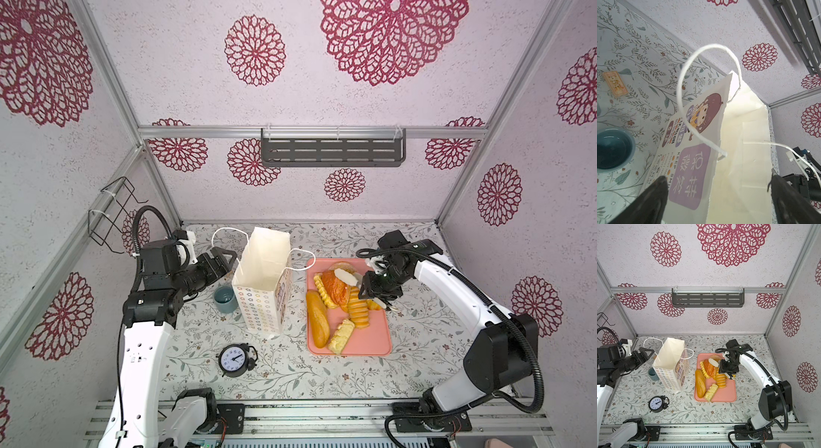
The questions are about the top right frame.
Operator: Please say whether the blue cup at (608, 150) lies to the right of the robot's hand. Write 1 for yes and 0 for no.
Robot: 0
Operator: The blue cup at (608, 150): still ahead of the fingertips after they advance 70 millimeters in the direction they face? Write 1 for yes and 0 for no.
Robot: 1
